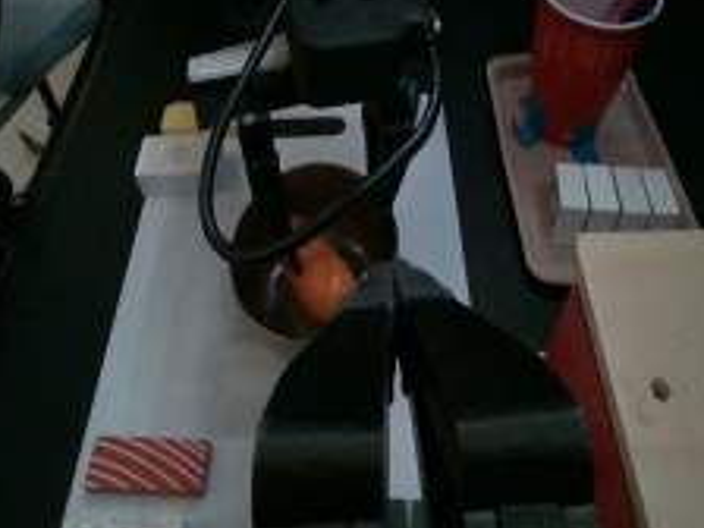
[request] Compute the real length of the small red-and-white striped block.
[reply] 74 millimeters
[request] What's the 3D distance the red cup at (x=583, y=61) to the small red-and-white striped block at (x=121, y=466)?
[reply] 396 millimeters
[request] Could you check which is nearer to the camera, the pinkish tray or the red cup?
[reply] The red cup
